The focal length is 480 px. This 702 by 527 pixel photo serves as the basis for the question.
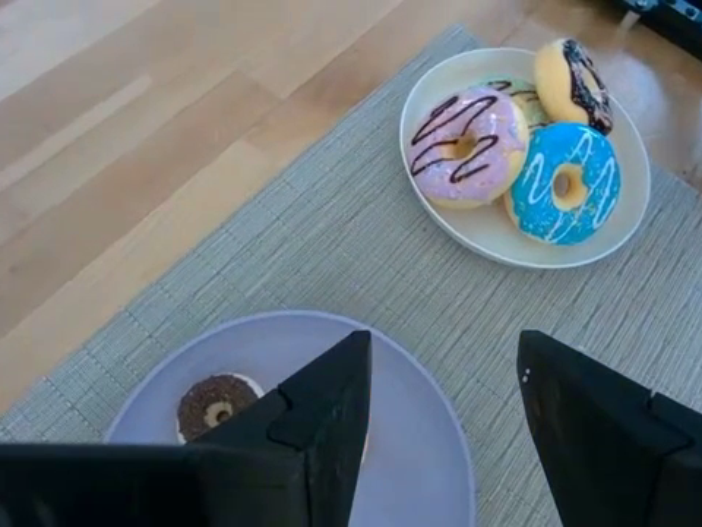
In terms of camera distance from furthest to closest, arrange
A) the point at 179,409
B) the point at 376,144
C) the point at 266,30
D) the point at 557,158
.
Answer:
1. the point at 266,30
2. the point at 376,144
3. the point at 557,158
4. the point at 179,409

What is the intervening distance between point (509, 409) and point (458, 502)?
0.220 feet

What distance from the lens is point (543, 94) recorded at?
328 mm

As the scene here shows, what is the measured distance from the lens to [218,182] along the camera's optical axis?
1.116 feet

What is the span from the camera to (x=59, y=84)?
36.8 centimetres

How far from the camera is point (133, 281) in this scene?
0.31 m

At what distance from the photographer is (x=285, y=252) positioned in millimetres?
320

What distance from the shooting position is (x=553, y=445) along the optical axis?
0.263 ft

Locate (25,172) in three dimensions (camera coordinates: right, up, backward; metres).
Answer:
(-0.219, 0.062, -0.336)

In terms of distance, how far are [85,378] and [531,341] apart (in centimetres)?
27.1

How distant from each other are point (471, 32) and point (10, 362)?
0.42 metres

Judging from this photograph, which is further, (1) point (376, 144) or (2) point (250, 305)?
(1) point (376, 144)

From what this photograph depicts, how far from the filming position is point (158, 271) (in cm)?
31.1

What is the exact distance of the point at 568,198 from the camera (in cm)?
30.8

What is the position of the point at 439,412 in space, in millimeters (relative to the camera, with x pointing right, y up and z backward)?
(51, -85, -266)

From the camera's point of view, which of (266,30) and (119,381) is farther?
(266,30)

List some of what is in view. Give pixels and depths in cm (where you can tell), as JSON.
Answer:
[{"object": "mini brown donut", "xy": [218, 407]}, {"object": "blue donut", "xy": [566, 180], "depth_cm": 31.1}, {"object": "white plate", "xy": [500, 239], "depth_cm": 32.5}, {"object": "pink donut", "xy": [467, 145], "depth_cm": 31.8}, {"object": "chocolate-iced donut", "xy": [572, 79], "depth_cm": 31.8}, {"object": "lilac plate", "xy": [398, 441], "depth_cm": 27.1}]

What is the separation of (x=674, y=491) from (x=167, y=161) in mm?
352
